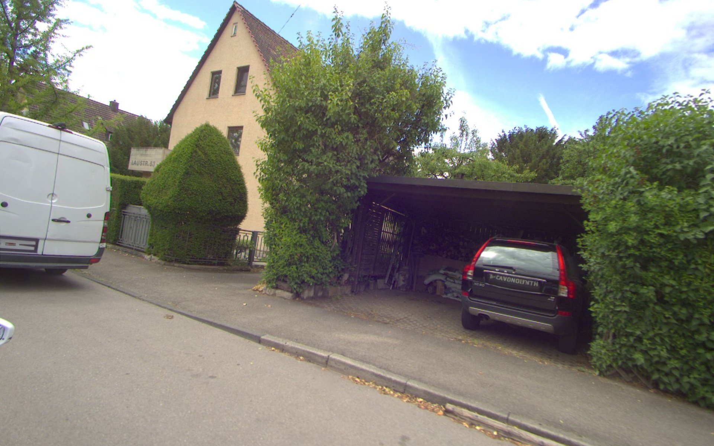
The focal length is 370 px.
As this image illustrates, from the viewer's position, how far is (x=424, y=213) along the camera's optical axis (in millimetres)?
11236

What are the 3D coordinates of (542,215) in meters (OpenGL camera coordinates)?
(3.78, 0.35, -7.55)

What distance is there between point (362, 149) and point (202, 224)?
536cm

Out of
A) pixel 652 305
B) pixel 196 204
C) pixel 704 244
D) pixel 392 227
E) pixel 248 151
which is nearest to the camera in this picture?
pixel 704 244

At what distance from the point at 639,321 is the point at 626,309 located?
189 mm

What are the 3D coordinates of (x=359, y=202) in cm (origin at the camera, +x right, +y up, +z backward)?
(1, 71, -885)

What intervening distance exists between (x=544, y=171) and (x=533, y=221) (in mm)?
16060

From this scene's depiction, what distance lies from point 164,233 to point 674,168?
10302 mm

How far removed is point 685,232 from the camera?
4.04 m

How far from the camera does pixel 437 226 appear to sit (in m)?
12.1

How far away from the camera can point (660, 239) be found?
161 inches

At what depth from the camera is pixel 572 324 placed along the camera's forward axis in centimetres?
557

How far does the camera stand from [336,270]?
828 centimetres

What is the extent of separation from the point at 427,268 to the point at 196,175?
7012 mm

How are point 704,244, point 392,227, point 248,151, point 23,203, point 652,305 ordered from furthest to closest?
point 248,151
point 392,227
point 23,203
point 652,305
point 704,244

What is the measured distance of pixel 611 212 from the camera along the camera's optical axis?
4388mm

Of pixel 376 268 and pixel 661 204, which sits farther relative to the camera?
pixel 376 268

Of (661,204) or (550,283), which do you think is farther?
(550,283)

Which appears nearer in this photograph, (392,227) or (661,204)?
(661,204)

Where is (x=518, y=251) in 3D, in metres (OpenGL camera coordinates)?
(3.53, -0.39, -8.07)

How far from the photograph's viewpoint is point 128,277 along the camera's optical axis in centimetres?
792

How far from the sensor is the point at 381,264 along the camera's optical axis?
10.2m

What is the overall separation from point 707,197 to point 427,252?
7612 mm
